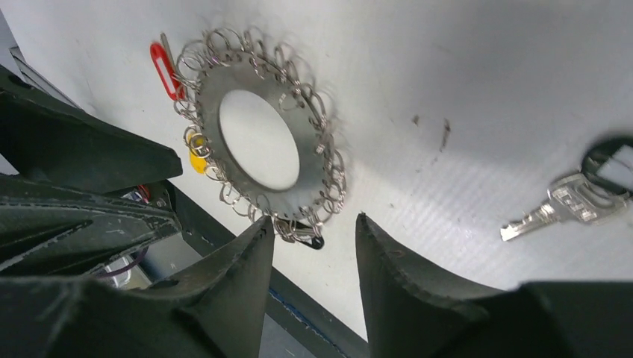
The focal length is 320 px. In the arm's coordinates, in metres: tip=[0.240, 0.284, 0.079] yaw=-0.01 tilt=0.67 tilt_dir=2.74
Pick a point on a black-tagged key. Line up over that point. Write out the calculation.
Black-tagged key: at (607, 160)
Going straight down, the gripper lands at: (378, 158)
Gap right in the picture: about 0.096 m
Gap up in the picture: about 0.036 m
Picture right, in the arm's axes = (cos(yaw), sin(yaw)) = (cos(-0.01), sin(-0.01)) = (1.000, -0.010)
Picture up, in the arm's axes = (-sin(yaw), cos(yaw)) = (0.010, 1.000)
Move = gap right * picture right + gap up * picture up = 0.096 * (1.000, -0.010) + 0.036 * (0.010, 1.000) = (0.096, 0.035) m
Target = tip + move = (0.240, 0.284) + (0.096, 0.035) = (0.336, 0.319) m
Distance to move = sqrt(0.096^2 + 0.035^2) = 0.102 m
Lined up before moving (within 0.02 m)? 0.102 >= 0.02, so no
